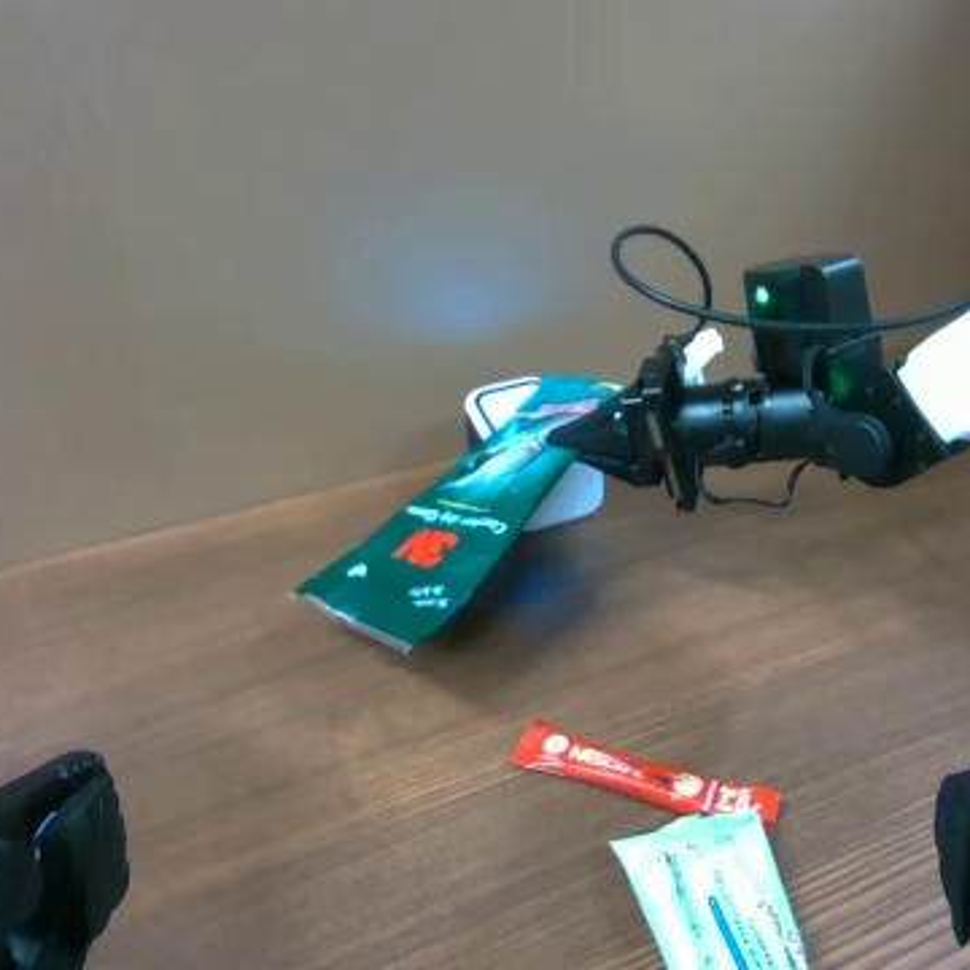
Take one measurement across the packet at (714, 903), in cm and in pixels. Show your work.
Real span ≈ 6.6 cm
Edges: (651, 925), (778, 881)
Span in pixels = sqrt((778 - 651)^2 + (925 - 881)^2) = 134 px
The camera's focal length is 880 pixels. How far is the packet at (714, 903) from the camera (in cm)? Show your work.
Distance from the camera = focal length * real span / span in pixels = 880 * 6.6 / 134 = 43.3 cm
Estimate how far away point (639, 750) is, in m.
0.536
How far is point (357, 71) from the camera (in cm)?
65.1
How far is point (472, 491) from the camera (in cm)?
62.6
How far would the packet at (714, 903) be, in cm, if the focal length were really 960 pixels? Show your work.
Distance from the camera = focal length * real span / span in pixels = 960 * 6.6 / 134 = 47.3 cm
